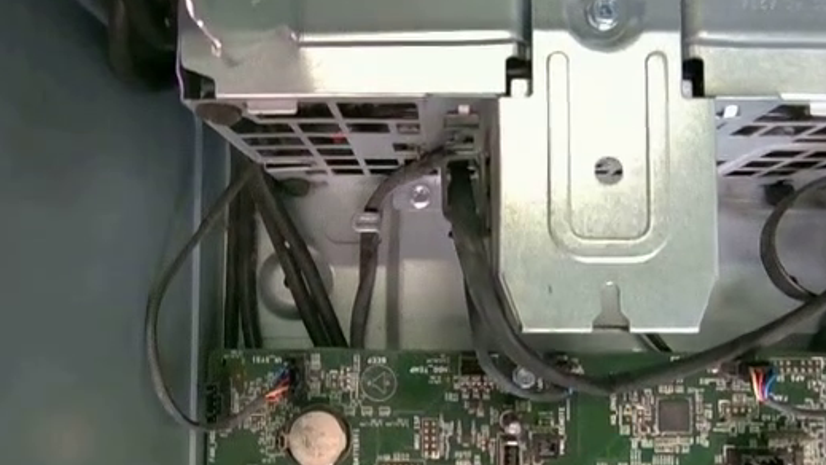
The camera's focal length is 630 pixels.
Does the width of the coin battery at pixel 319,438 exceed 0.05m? No
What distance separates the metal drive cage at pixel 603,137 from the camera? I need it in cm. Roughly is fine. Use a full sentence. The estimated depth of the metal drive cage at pixel 603,137 from the camera is 14cm.
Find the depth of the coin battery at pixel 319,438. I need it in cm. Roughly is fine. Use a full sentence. The coin battery at pixel 319,438 has a depth from the camera of 21cm.
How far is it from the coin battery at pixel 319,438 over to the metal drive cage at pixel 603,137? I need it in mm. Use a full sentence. The coin battery at pixel 319,438 and the metal drive cage at pixel 603,137 are 135mm apart.
